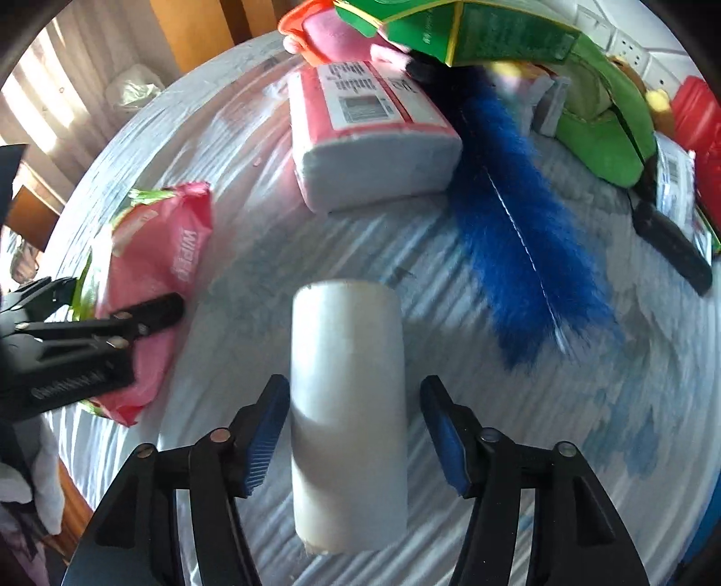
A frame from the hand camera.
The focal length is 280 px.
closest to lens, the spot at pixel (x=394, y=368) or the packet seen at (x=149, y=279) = the spot at pixel (x=394, y=368)
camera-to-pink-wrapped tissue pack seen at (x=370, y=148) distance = 12.4 cm
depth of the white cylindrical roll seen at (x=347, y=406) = 8.7 cm
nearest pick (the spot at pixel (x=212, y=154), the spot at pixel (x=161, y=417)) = the spot at pixel (x=161, y=417)
